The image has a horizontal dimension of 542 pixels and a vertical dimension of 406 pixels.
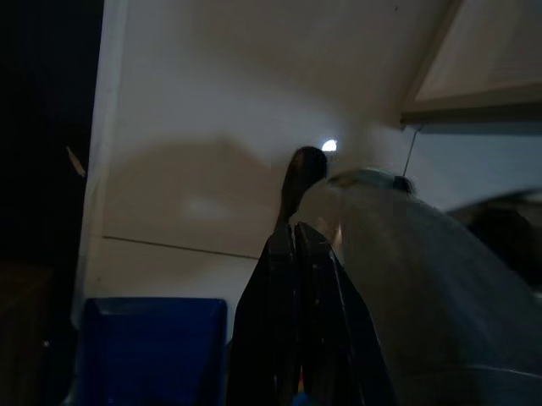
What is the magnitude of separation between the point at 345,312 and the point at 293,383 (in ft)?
0.057

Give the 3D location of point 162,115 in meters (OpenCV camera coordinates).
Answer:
(-0.190, -0.148, 0.586)

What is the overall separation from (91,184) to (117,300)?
21.8cm

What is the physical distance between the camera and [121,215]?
0.606 meters

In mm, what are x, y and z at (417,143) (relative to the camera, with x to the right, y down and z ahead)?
(280, -115, 671)

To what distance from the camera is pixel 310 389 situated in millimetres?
71

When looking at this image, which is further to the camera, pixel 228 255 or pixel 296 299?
pixel 228 255

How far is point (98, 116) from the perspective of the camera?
56.8cm

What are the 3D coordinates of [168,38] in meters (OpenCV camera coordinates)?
(-0.172, -0.270, 0.564)

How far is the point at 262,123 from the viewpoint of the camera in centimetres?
61.8

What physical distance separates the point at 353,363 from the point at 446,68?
67.9 cm

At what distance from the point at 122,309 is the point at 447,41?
0.772 m

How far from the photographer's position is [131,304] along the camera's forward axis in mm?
638

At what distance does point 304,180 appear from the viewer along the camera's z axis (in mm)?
624

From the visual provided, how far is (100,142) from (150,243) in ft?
0.634

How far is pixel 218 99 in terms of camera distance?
0.596 metres

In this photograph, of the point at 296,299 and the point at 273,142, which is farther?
the point at 273,142

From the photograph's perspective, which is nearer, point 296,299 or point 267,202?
point 296,299

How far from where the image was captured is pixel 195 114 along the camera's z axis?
59.5 cm

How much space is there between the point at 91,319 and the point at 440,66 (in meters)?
0.792

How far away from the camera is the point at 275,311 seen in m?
0.071
